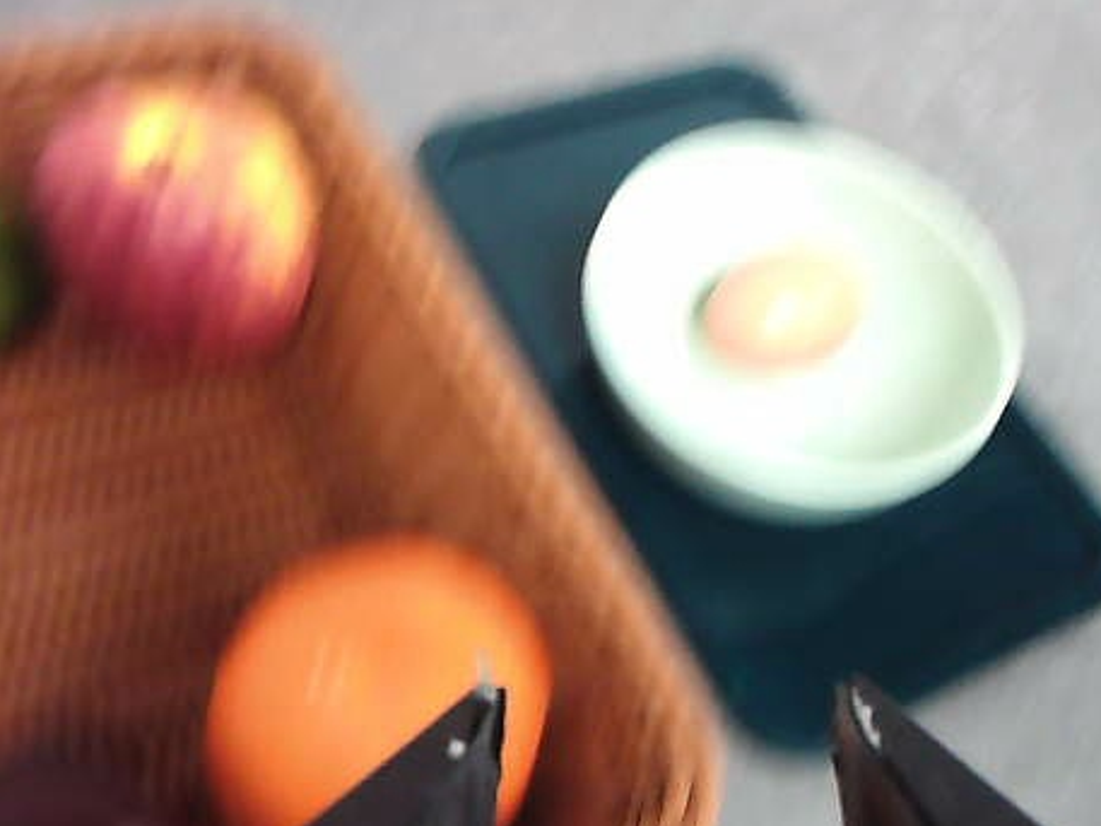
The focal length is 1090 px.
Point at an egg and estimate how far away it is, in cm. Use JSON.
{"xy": [781, 309], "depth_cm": 39.3}
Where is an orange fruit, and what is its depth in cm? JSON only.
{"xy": [374, 634], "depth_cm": 24.9}
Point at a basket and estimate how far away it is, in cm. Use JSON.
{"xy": [97, 502], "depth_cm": 31.1}
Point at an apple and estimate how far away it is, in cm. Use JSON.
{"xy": [172, 189], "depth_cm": 28.3}
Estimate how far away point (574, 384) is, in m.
0.376
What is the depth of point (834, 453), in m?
0.369
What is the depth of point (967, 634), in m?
0.361
